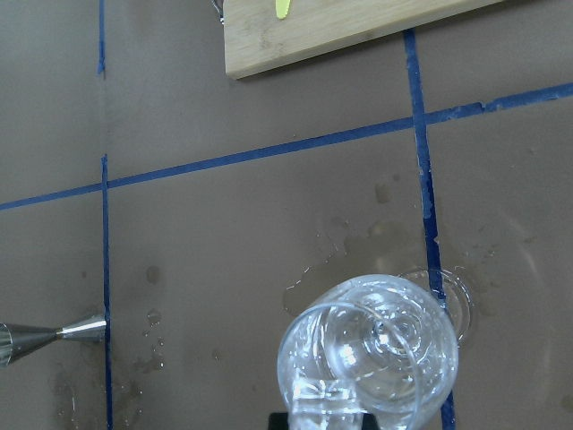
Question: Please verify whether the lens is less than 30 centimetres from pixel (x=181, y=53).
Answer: No.

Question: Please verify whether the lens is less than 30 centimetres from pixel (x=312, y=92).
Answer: No.

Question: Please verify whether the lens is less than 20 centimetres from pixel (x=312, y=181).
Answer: No.

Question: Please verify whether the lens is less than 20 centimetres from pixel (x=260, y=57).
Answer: No.

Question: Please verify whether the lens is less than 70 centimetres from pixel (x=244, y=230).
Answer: Yes.

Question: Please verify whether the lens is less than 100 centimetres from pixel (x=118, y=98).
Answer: Yes.

